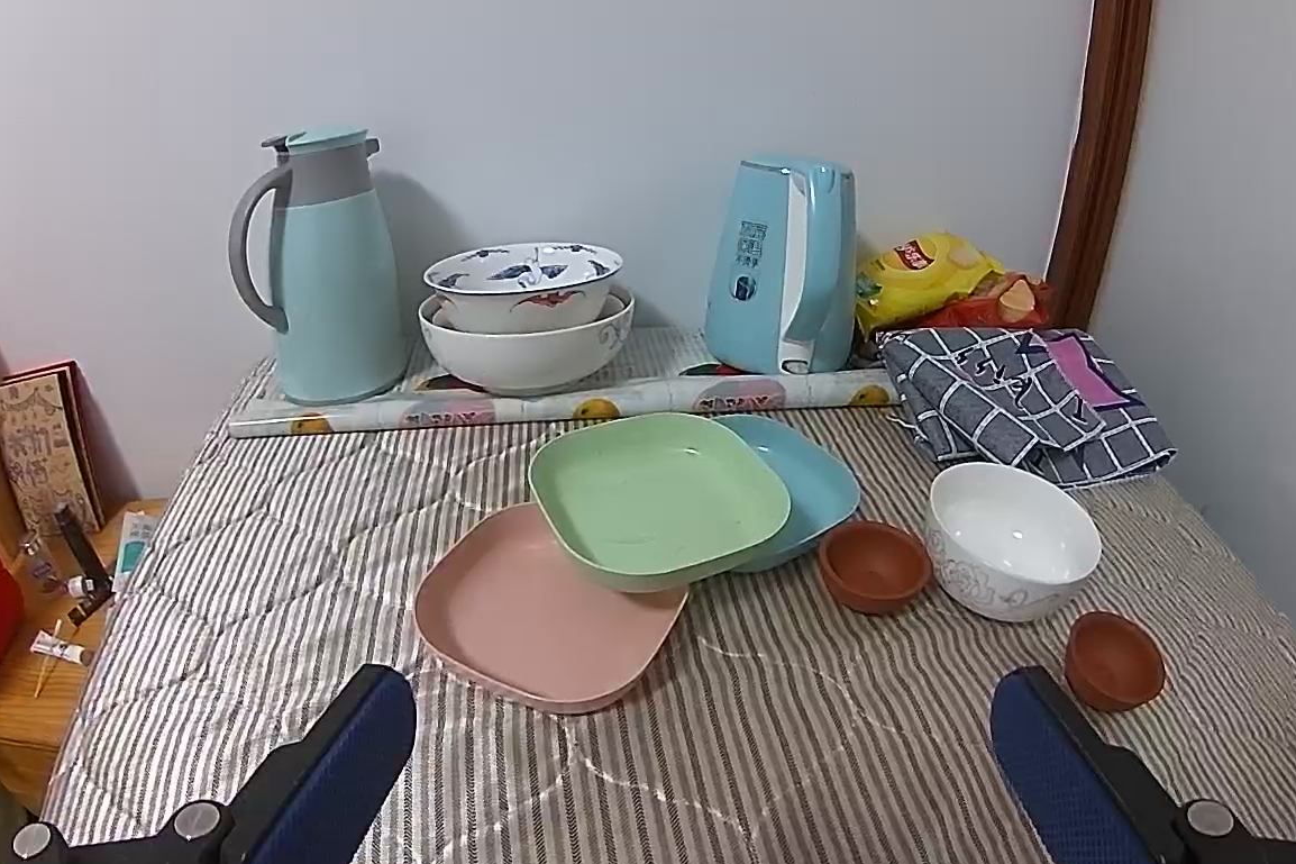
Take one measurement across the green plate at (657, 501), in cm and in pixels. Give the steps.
Actual size ≈ 14.2 cm
Opposite edges: (550, 526), (773, 470)
Size in the image = √((773 − 550)² + (526 − 470)²) = 230 px
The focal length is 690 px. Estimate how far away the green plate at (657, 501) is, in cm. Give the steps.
Distance from the camera = focal length × actual size / size in the image = 690 × 14.2 / 230 = 42.6 cm
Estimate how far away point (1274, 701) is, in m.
0.356
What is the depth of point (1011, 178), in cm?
74.7
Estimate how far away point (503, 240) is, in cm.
66.3
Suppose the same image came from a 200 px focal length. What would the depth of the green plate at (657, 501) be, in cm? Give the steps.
Distance from the camera = focal length × actual size / size in the image = 200 × 14.2 / 230 = 12.3 cm
